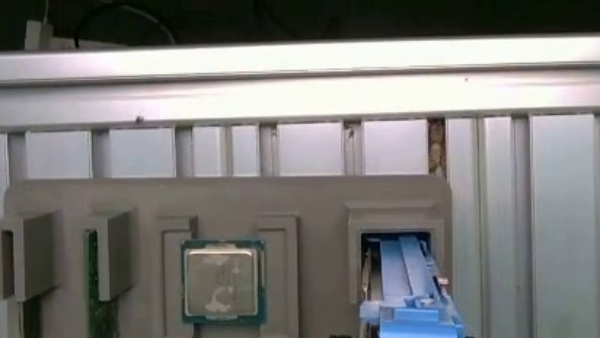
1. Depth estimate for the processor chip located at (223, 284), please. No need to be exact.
25 centimetres
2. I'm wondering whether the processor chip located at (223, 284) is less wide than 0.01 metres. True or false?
false
